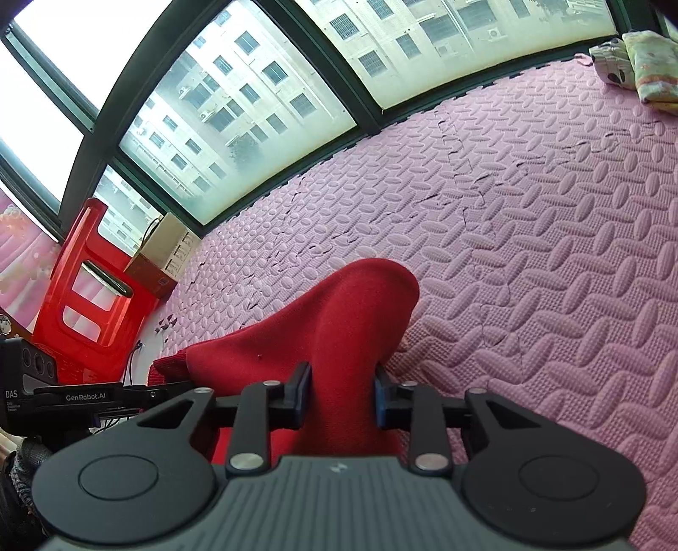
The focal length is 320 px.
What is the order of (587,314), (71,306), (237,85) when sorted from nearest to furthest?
(587,314)
(237,85)
(71,306)

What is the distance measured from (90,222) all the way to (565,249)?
1.060 meters

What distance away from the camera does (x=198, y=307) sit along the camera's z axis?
1.773ft

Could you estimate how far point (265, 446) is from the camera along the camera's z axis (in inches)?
2.39

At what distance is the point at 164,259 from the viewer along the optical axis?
29.33 inches

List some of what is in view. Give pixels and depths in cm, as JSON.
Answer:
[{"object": "red plastic chair", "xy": [84, 296], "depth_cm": 93.2}, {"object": "cardboard box", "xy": [165, 258], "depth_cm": 74.6}]

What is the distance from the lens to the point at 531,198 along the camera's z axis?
0.226m

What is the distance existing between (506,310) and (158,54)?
76.3 cm

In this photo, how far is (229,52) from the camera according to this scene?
0.478 meters

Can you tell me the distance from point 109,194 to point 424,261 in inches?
41.36

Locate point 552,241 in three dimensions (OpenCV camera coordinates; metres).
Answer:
(0.158, -0.038, 0.192)

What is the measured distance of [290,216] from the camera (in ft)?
1.693

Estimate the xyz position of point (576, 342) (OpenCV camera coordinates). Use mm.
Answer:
(139, 29, 143)

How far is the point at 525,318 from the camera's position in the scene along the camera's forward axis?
0.577ft

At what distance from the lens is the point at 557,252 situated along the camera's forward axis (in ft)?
0.603

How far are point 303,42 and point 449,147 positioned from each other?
333mm

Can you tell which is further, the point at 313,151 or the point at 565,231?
the point at 313,151

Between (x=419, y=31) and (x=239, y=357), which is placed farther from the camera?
(x=419, y=31)
